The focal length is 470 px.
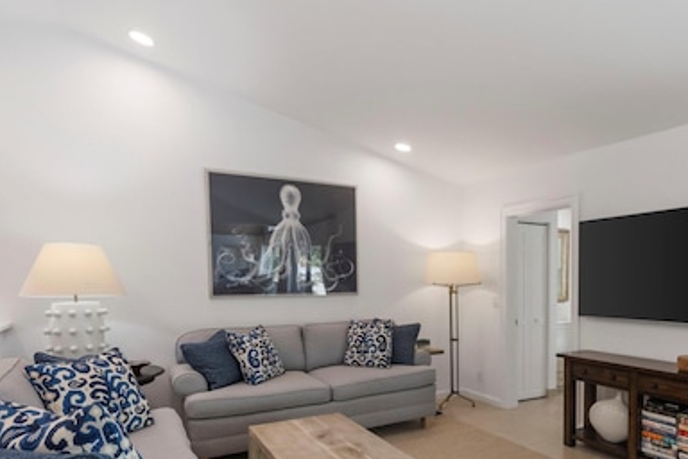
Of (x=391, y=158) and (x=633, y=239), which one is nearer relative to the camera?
(x=633, y=239)

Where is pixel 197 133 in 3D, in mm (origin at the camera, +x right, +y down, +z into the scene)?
(-1157, -768, 4273)

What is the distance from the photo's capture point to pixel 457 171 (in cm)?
480

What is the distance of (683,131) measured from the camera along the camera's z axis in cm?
297

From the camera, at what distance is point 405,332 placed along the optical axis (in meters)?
4.20

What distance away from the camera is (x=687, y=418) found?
2.50m

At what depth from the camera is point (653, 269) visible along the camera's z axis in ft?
9.86

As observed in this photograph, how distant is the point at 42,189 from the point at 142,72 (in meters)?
1.16

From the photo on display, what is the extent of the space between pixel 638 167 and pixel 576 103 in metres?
0.74

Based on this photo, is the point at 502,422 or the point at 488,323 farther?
the point at 488,323

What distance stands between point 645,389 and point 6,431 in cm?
317

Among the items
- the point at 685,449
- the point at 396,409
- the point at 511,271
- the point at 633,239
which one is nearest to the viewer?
the point at 685,449

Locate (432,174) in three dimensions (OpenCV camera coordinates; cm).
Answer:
(98, -57, 507)

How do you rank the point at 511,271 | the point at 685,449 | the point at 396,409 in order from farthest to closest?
the point at 511,271 > the point at 396,409 > the point at 685,449

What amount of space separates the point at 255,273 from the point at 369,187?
4.57ft

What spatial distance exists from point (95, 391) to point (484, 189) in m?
3.77

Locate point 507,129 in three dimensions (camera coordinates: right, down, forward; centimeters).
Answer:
(130, -77, 366)

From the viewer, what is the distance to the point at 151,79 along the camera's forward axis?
13.8 feet

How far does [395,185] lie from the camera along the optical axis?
4.90 metres

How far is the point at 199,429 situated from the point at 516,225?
130 inches

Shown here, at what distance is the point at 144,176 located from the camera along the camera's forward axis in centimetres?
409

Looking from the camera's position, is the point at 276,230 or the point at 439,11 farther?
the point at 276,230

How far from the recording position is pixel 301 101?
4.12 metres
